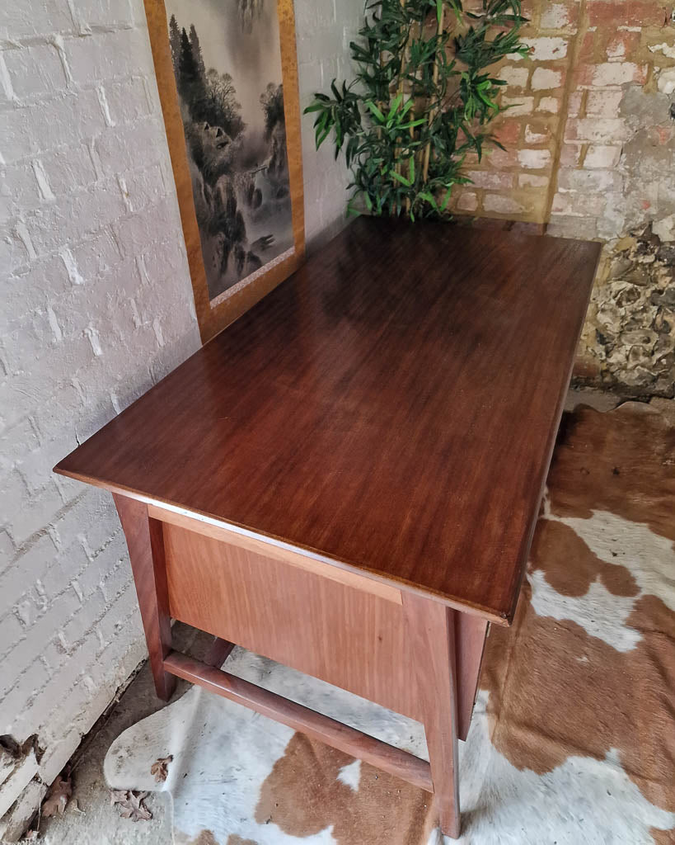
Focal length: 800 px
Given the desk leg @ 438,699 and the surface at 506,686, return the one farther from the camera.
surface at 506,686

Depth to the surface at 380,651, please. Answer in cm. Just the number.
161

Depth of the surface at 10,285 from the viewer in cm? Just the number.
146

